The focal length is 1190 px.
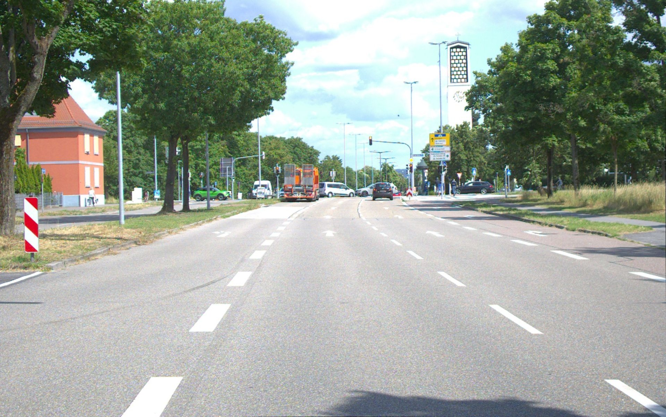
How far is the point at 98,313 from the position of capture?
553 inches

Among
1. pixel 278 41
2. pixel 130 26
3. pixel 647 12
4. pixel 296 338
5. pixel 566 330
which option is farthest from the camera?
pixel 278 41

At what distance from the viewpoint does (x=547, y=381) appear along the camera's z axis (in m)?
9.35

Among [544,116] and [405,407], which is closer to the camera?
[405,407]

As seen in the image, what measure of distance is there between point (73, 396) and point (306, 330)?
166 inches

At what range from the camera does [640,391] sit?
900 centimetres

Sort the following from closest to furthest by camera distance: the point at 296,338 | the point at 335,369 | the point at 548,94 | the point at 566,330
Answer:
1. the point at 335,369
2. the point at 296,338
3. the point at 566,330
4. the point at 548,94

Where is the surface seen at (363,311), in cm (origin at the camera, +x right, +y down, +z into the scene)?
(40, 128, 1421)

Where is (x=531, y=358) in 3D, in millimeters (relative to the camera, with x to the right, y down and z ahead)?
(1790, 1363, 10576)

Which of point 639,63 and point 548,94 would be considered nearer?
point 639,63

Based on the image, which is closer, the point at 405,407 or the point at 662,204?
the point at 405,407

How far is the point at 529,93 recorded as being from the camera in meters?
69.7

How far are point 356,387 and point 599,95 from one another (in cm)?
4509

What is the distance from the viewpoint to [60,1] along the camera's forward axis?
1057 inches

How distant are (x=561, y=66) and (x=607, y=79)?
15.1 metres

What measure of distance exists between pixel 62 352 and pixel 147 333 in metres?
1.40

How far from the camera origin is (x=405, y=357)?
10.5m

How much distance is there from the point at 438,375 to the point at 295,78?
184ft

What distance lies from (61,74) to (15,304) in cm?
1756

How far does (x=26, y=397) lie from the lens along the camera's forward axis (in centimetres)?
843

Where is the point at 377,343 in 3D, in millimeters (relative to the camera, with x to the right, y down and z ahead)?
(444, 1325, 11400)

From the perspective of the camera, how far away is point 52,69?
28.5 meters

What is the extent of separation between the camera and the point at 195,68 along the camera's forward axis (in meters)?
56.9
